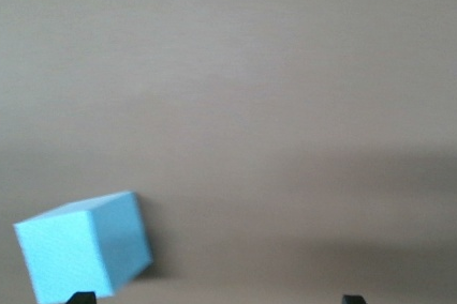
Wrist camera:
Input: How much do the fingers need to go left or right to get in line with the sky-blue blue block (cm)?
Output: 10.1 left
Input: From the tips of the fingers, how far forward along the approach axis is the sky-blue blue block (cm)?
Output: 11.7
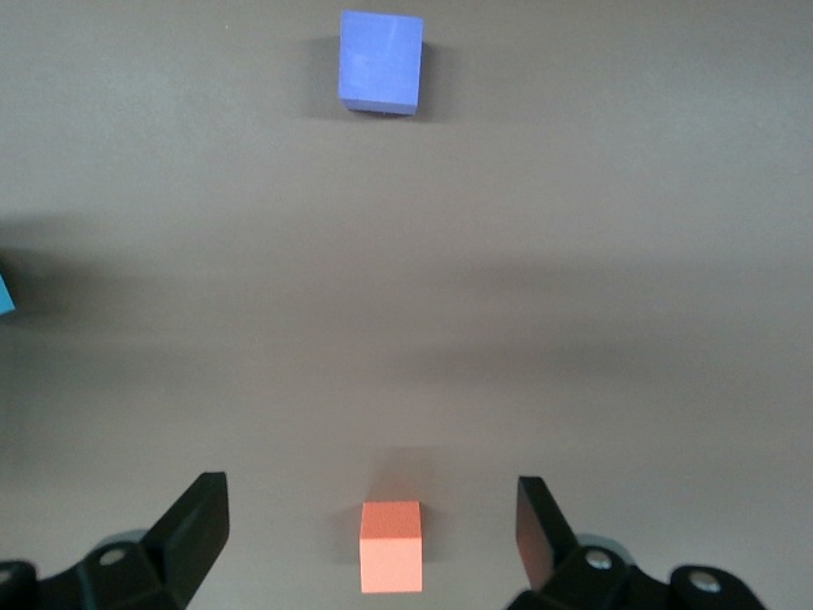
Input: From the tips of the fingers, how far forward along the approach axis is the orange block at [390, 543] (cm)?
Output: 28.8
